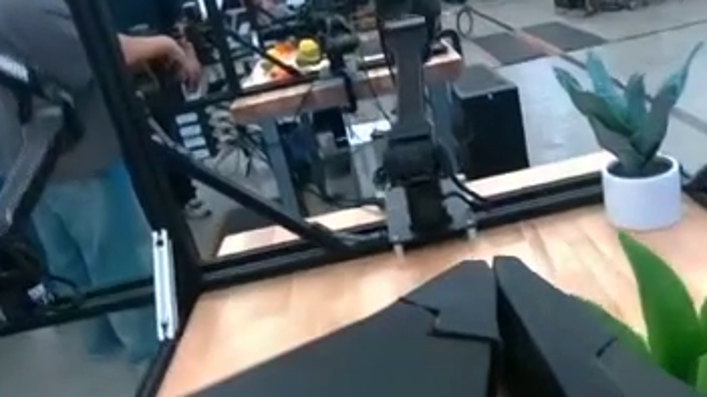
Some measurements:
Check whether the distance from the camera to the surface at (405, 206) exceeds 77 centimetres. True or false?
True

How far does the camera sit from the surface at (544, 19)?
519.5 centimetres

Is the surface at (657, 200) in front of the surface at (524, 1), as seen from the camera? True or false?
True

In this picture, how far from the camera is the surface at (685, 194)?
90.6 centimetres

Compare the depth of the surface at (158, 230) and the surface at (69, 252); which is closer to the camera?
The surface at (158, 230)

